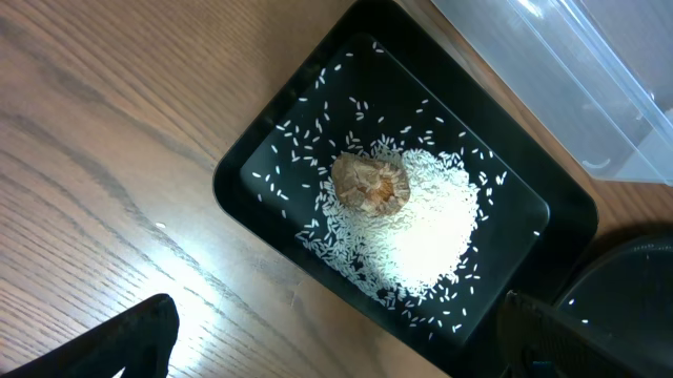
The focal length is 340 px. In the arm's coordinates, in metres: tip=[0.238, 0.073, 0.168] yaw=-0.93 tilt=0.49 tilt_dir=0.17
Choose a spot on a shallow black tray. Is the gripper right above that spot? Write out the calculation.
Shallow black tray: pixel (393, 78)
Going straight down, the gripper lands at: (283, 228)
Offset right in the picture ~ 0.088 m
Offset up in the picture ~ 0.121 m
Picture right, in the arm's axes = (cos(yaw), sin(yaw)) = (cos(-0.93), sin(-0.93)) = (0.598, -0.802)
Picture up, in the arm's axes = (-sin(yaw), cos(yaw)) = (0.802, 0.598)
Move = offset right * picture right + offset up * picture up = 0.088 * (0.598, -0.802) + 0.121 * (0.802, 0.598) = (0.150, 0.002) m
Goal = tip + move = (0.238, 0.073) + (0.150, 0.002) = (0.388, 0.075) m
Distance to move = sqrt(0.150**2 + 0.002**2) = 0.150 m
Lined up (within 0.02 m)? 0.150 >= 0.02, so no
